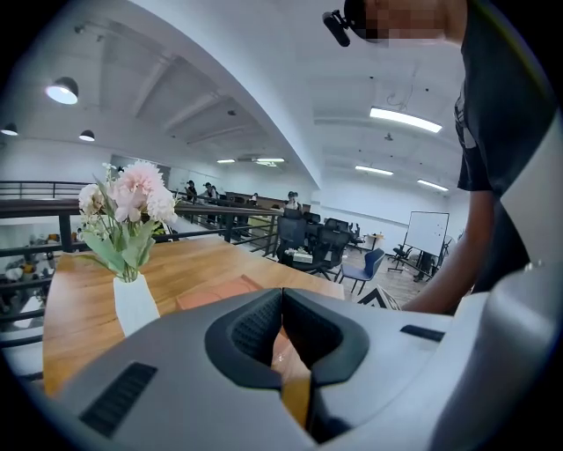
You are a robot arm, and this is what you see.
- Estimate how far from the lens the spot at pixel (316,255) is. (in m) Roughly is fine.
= 2.2
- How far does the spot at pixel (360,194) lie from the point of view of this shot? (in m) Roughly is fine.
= 5.2
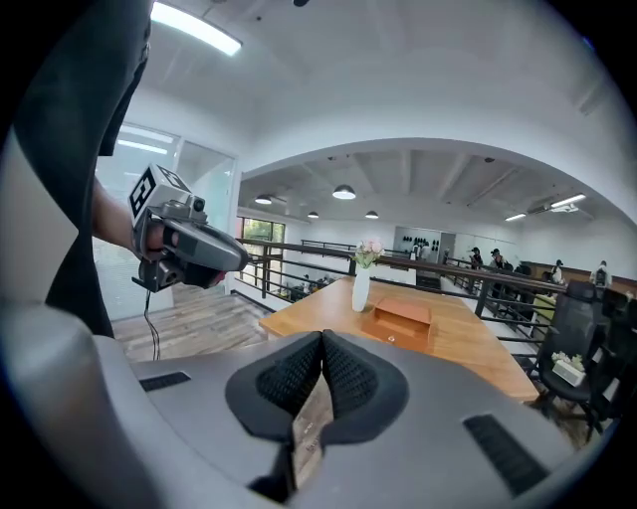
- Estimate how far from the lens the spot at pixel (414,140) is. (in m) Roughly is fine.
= 1.3
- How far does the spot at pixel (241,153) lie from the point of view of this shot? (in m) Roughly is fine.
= 2.4
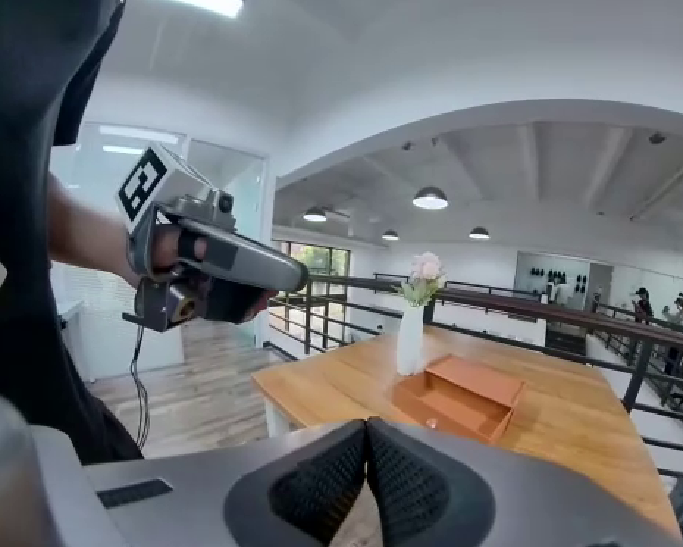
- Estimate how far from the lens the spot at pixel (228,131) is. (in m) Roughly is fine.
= 2.5
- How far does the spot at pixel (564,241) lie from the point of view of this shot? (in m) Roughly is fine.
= 3.9
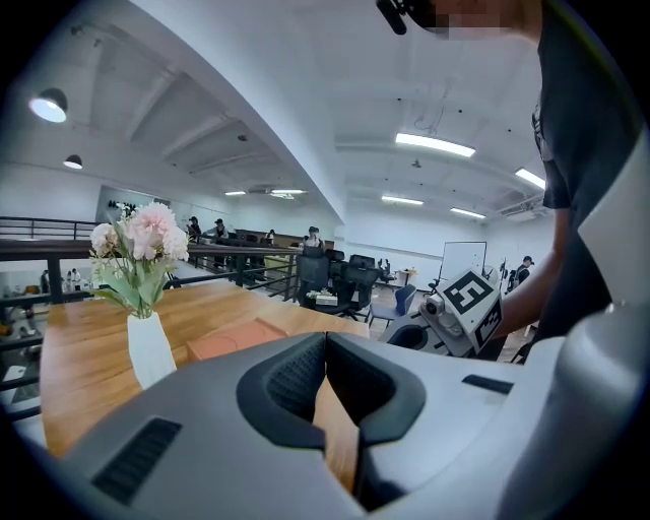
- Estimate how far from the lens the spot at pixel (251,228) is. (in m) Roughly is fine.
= 6.0
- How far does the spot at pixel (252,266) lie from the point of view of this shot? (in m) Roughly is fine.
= 3.4
